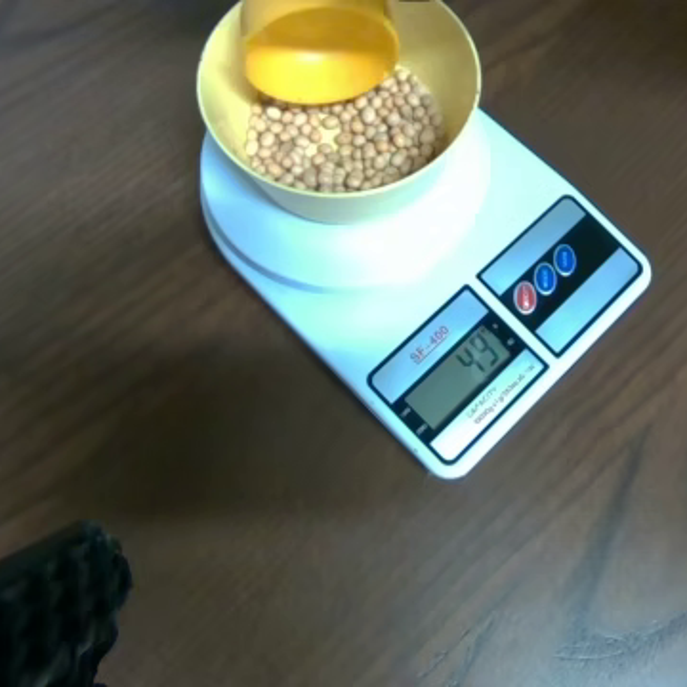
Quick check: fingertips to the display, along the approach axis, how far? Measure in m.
0.186 m
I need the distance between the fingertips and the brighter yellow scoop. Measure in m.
0.232 m
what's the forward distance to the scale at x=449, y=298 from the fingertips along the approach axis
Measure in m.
0.202 m
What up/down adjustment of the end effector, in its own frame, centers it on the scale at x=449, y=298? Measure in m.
down 0.037 m
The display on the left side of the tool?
no
